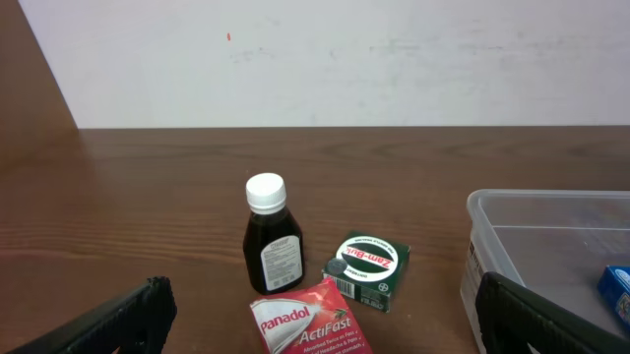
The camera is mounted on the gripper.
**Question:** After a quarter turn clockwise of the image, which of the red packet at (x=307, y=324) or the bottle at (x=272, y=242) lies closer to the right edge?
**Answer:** The bottle

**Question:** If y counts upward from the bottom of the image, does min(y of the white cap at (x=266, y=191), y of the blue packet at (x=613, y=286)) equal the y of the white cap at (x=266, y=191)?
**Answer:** No

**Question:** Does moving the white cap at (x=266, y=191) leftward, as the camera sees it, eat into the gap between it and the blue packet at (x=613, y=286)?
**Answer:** No

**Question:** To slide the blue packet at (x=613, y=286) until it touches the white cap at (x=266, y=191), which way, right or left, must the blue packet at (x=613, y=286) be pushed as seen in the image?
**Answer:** Left

